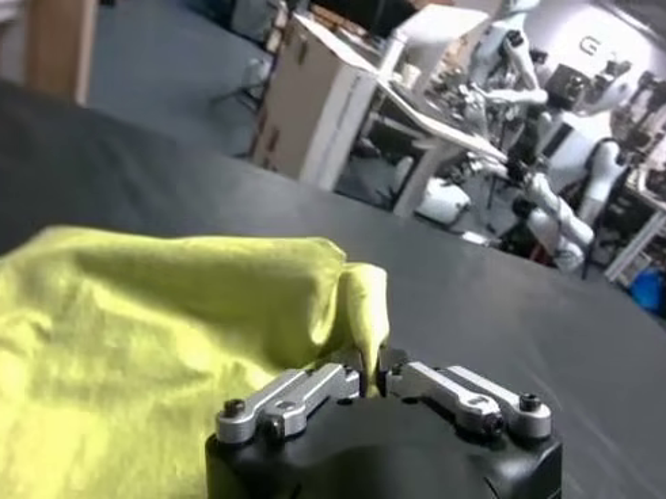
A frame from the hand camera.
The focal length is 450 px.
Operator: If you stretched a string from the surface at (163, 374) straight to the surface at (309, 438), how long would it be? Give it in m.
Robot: 0.140 m
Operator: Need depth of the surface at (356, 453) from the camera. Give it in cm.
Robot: 13.8 cm
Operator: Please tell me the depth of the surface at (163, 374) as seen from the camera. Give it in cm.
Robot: 25.9 cm
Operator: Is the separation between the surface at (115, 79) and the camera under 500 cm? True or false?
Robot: True
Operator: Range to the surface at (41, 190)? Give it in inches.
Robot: 14.4 in
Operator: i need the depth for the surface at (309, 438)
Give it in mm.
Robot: 151 mm
